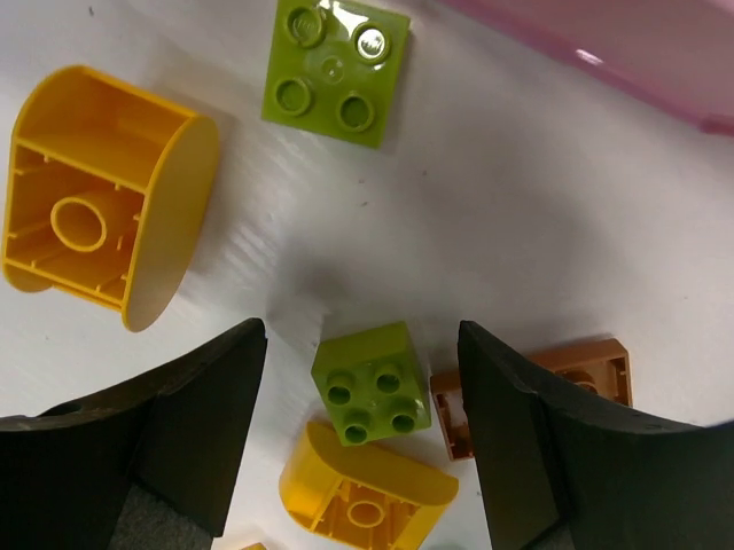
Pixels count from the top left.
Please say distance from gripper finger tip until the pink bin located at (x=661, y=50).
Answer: 116 millimeters
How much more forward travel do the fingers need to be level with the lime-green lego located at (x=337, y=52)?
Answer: 28 millimeters
